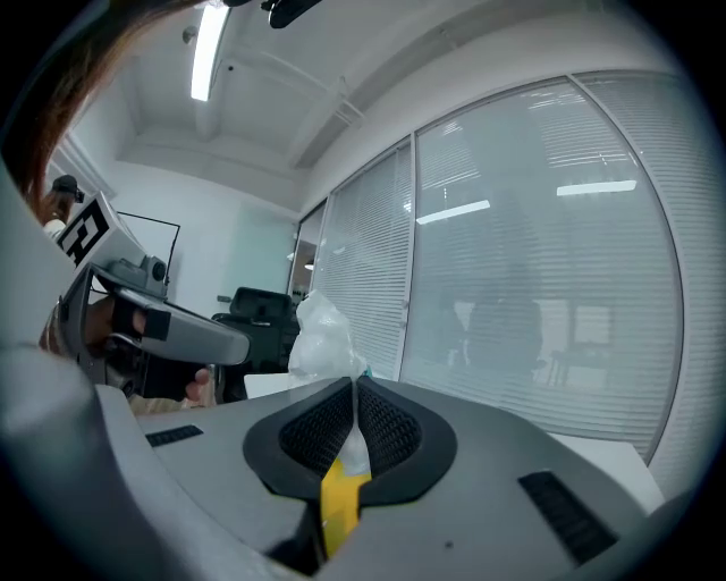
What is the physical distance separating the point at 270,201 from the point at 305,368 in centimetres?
271.5

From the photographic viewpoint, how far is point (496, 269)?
1.674 ft

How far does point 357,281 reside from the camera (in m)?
1.09

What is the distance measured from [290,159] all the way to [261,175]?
545 millimetres

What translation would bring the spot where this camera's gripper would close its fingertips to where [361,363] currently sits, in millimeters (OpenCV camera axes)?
(6, -5, 1)

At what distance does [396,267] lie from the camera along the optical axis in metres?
0.88

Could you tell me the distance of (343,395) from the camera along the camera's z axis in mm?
92

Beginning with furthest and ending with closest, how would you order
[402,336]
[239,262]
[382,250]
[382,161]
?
1. [239,262]
2. [382,161]
3. [382,250]
4. [402,336]

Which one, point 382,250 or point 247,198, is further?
point 247,198

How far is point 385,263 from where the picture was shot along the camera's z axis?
3.089 ft

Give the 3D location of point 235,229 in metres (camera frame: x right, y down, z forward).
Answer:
(-1.623, -0.777, 1.819)

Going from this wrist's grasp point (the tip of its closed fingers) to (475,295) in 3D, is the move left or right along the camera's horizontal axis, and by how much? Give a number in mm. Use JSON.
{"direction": "right", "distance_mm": 415}

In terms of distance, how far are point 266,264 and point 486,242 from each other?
7.628 feet

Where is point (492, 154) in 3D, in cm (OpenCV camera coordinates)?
(57.7, -60.4, 52.9)

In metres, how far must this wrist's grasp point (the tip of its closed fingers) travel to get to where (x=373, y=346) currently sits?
0.82

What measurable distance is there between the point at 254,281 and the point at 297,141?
2.09 meters

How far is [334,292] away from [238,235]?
1.64 meters

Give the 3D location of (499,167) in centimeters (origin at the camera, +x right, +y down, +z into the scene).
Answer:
(57.2, -51.7, 50.8)

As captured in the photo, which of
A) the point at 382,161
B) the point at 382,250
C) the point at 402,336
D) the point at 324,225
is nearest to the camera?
the point at 402,336

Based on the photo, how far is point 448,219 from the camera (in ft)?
2.23

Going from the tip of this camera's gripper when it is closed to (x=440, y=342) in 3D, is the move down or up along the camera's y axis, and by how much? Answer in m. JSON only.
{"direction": "down", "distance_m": 0.150}

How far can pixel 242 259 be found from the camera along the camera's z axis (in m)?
1.88

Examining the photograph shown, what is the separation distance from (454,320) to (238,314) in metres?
0.97

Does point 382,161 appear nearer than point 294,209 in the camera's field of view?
Yes

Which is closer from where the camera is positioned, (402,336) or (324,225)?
(402,336)

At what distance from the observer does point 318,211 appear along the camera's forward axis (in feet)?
6.75

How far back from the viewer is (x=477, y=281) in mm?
559
